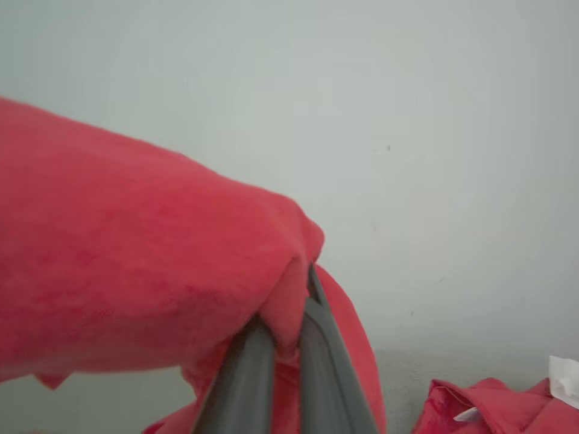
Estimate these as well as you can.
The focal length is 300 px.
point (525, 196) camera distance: 53 cm
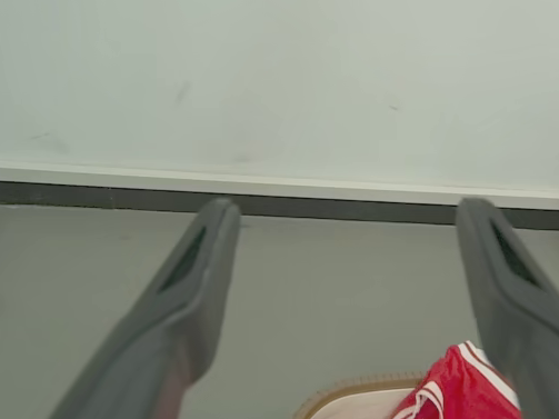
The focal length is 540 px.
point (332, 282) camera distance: 74 cm
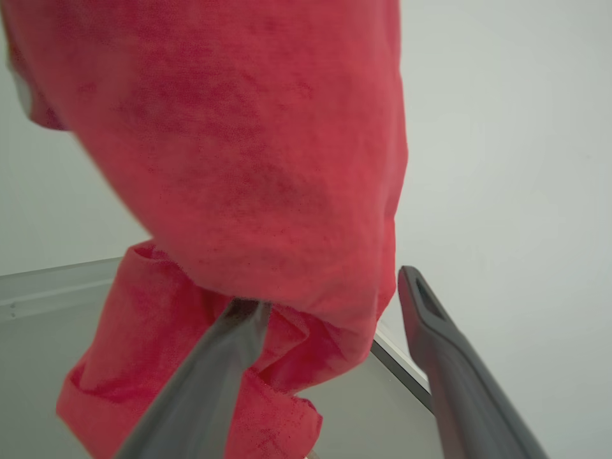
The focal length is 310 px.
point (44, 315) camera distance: 59 cm
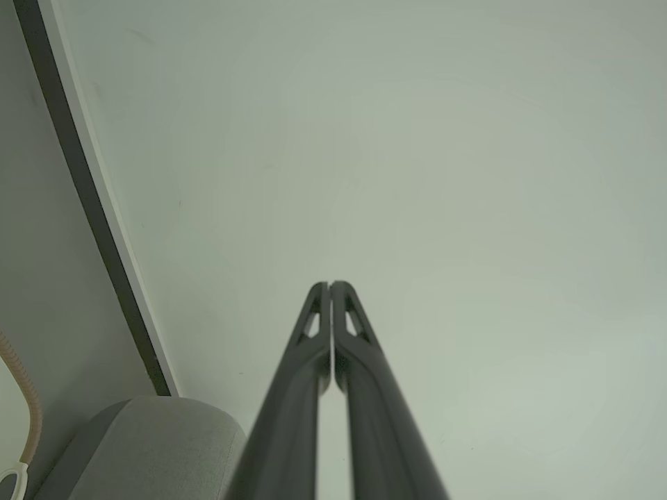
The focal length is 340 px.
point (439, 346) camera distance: 84 cm
